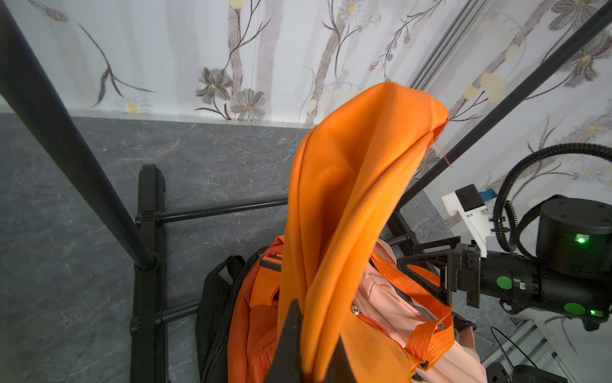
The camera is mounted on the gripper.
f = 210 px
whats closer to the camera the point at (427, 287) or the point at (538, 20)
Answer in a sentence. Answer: It's the point at (427, 287).
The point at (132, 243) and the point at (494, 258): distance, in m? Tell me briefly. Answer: Looks like 0.452 m.
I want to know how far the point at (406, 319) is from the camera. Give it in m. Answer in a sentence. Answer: The point at (406, 319) sits about 0.322 m away.
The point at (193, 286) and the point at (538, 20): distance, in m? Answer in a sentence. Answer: It's about 0.933 m.
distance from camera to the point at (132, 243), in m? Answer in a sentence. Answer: It's roughly 0.259 m from the lens.
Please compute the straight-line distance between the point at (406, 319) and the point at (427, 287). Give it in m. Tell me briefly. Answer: Around 0.071 m, point to point.
